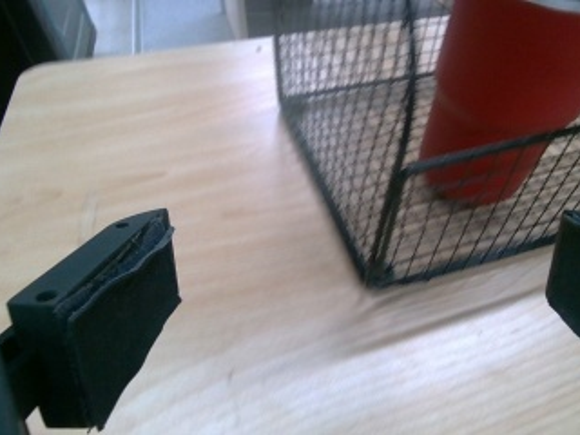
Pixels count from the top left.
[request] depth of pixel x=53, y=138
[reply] Approx. 326 mm
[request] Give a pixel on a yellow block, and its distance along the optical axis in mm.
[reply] I can't tell, because I don't see any yellow block.
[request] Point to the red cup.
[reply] x=517, y=100
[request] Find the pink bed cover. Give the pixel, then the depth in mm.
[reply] I can't spot any pink bed cover.
